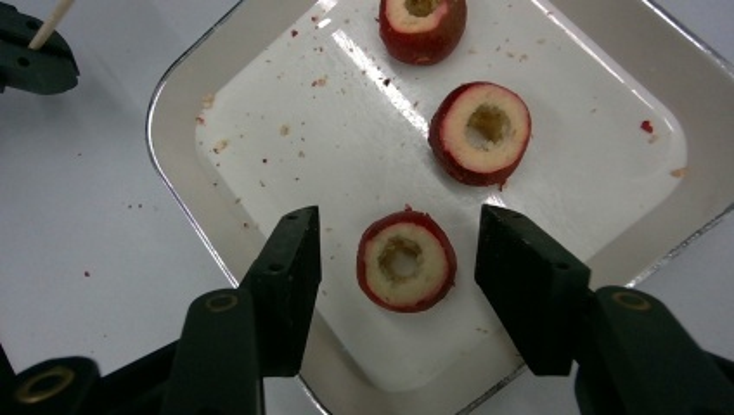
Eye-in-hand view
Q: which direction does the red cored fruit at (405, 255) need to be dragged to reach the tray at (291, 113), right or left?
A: left
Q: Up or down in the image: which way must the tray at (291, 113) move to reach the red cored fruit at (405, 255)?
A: down
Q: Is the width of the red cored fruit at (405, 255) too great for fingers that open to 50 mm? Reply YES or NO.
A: NO
